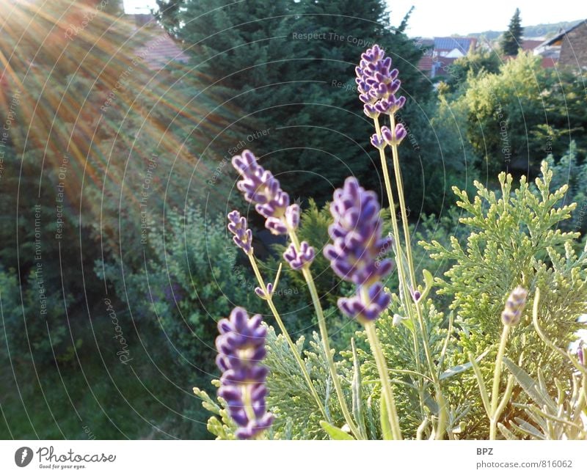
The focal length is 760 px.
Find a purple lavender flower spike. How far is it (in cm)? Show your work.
Location: (359, 250)
Opposite edges: (349, 177), (367, 320)
Span in pixels = √((367 − 349)² + (320 − 177)²) = 144 px
Real span ≈ 4.9 cm
Depth = focal length × real span / span in pixels = 760 × 4.9 / 144 = 25.9 cm
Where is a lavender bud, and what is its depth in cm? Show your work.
Location: (243, 372)
Opposite edges: (236, 307), (249, 438)
Span in pixels = √((249 − 236)² + (438 − 307)²) = 132 px
Real span ≈ 4.7 cm
Depth = focal length × real span / span in pixels = 760 × 4.7 / 132 = 27.1 cm
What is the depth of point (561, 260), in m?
0.406
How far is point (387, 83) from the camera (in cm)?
35.8
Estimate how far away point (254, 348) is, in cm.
27.0
